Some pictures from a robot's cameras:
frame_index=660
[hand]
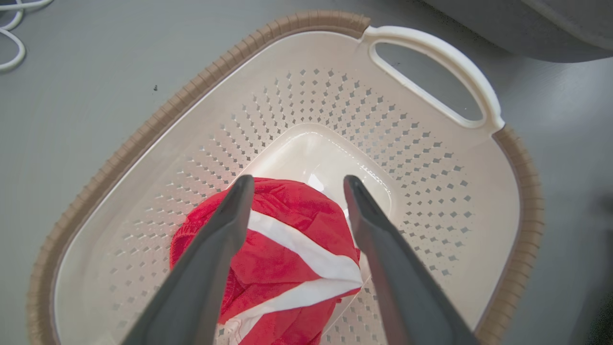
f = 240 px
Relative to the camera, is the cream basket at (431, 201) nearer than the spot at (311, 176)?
Yes.

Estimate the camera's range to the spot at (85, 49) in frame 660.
The camera is 32.8 cm from the spot at (85, 49) in frame 660.

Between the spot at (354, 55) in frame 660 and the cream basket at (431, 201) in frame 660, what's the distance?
Roughly 15.9 cm in a straight line.

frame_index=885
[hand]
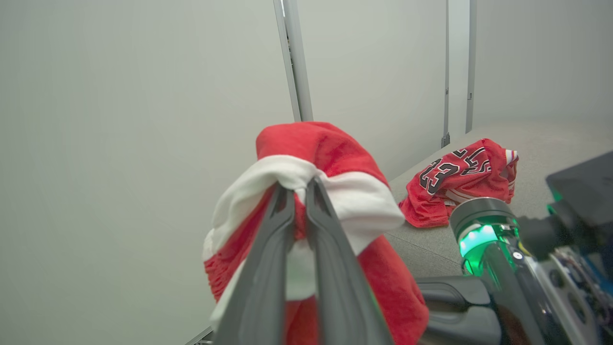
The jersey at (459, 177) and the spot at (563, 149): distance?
About 48.2 cm apart.

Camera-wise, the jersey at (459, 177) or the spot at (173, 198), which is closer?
Going with the jersey at (459, 177).

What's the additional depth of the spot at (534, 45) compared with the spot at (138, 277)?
Roughly 41.2 cm farther from the camera.

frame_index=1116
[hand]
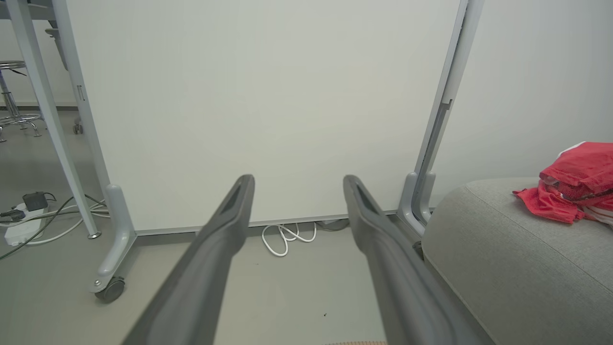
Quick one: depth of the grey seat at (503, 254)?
It's 43.4 cm away.

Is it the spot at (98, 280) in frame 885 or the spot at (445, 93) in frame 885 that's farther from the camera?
The spot at (445, 93) in frame 885 sits farther back.

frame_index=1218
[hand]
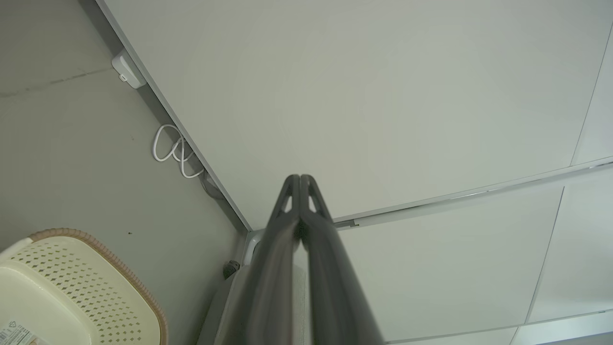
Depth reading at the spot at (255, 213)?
The depth is 92.2 cm.

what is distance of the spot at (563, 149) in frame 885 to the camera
Its depth is about 63.8 cm.

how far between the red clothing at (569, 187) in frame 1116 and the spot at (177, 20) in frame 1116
approx 87.4 cm

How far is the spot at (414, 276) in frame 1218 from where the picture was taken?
Roughly 109.7 cm from the viewpoint.

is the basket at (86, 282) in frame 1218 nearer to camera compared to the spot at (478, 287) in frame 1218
Yes.

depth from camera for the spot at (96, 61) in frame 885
Roughly 41.4 cm.

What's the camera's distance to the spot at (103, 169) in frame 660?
It's about 13.7 cm away.

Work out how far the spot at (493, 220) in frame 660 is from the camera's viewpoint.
I'd estimate 16.2 cm.

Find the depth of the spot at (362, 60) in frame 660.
Close to 18.4 cm.

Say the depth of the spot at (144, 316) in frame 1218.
Depth: 40.2 cm.

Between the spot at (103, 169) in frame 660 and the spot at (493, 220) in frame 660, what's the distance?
Close to 25.9 cm.

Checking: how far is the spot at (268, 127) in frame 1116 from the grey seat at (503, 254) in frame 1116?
About 60.5 cm.

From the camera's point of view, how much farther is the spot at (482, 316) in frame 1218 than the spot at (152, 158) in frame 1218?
The gap is 60.1 cm.

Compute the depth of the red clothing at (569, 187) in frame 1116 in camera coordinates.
The red clothing at (569, 187) in frame 1116 sits about 41.4 cm away.

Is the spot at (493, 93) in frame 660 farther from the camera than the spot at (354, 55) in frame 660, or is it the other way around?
The spot at (354, 55) in frame 660 is more distant.

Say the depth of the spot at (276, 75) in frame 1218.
Maybe 63.0 cm.

